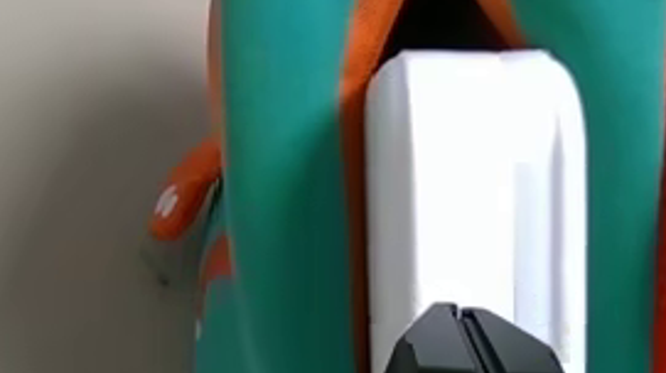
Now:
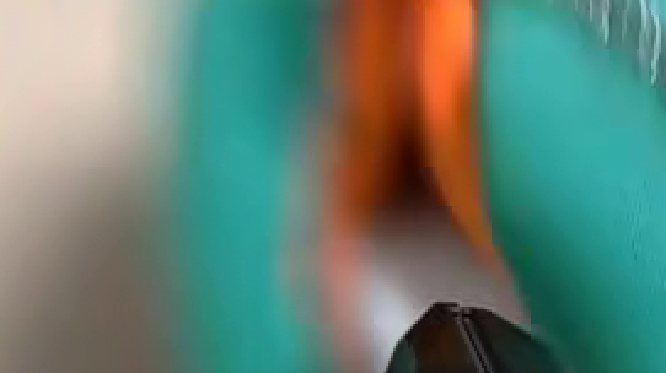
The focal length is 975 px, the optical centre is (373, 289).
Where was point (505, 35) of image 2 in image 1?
out of view
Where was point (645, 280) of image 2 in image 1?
[621, 106]
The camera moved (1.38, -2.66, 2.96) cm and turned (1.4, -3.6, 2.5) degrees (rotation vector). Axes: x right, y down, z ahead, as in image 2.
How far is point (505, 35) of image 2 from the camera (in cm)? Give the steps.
In image 1: out of view, so can't triangulate
Depth ~ 12.4 cm
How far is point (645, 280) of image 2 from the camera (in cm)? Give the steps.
In image 1: (621, 106)
Lens distortion: small
Without the rotation = (621, 106) rotated by (-1.4, 3.6, -2.5) degrees = (678, 115)
Disparity in y = 115 - 280 = -165 px
Pixels from centre = 115 - 289 = -174 px
Depth = (focal length * move down - pixels from centre * move ahead) / disparity = (975 * (-2.66) - (-174) * 2.96) / (-165) = (-2593.5 - (-515.04)) / (-165) = -2078.46 / (-165) = 12.6 cm
